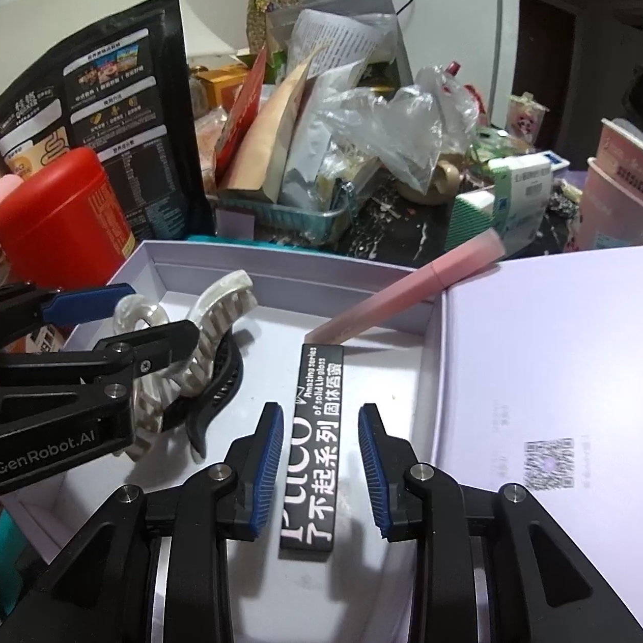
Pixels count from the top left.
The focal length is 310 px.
> gripper aperture needed for the black lip-gloss box at x=313, y=440 in inches? Leave out the unit.
1.0
> Tell me: the white tray at x=276, y=269 or the black lip-gloss box at x=313, y=440, which is nearer the camera?
black lip-gloss box
> The white tray at x=276, y=269 is how far from the black lip-gloss box at x=313, y=440 in inches? Leave out the unit.
4.3
